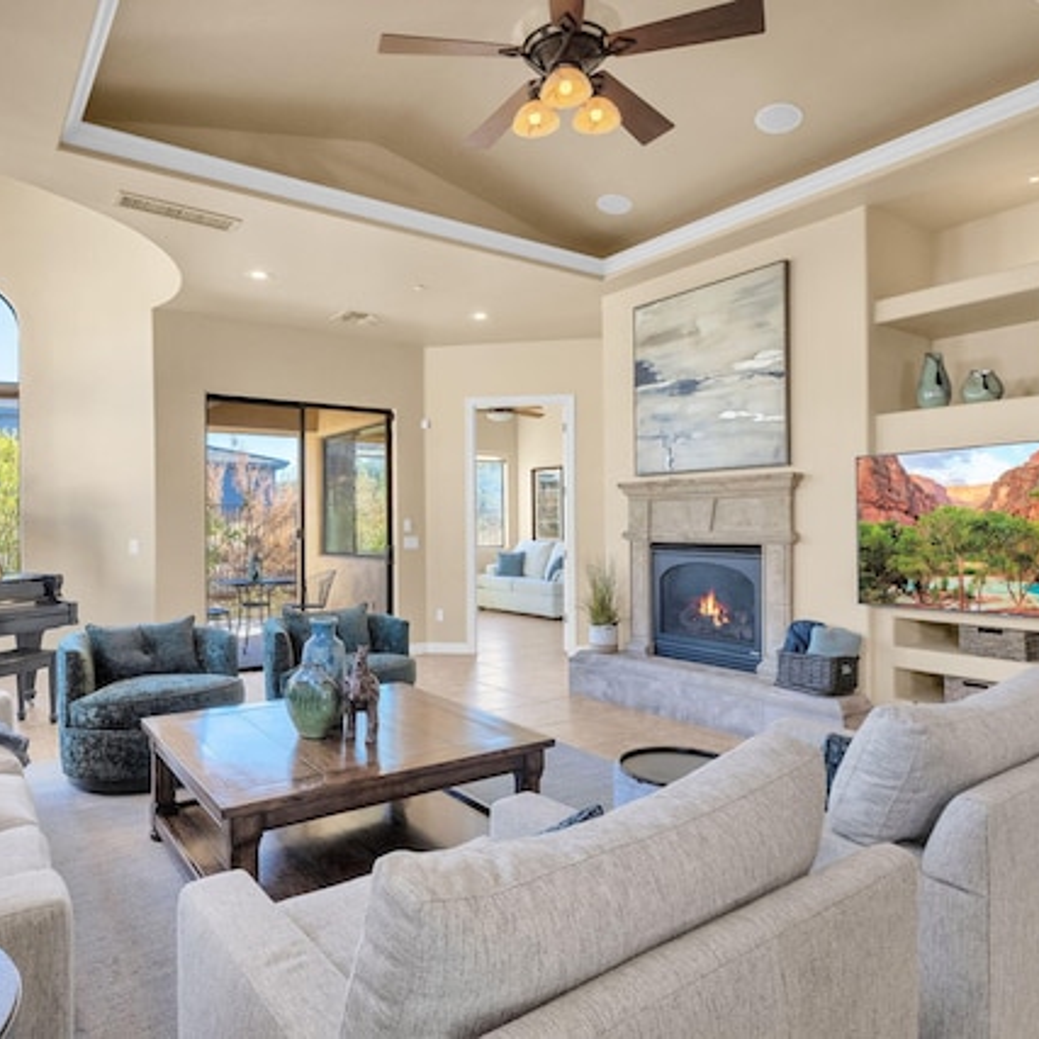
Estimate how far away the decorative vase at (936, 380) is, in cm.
431.2
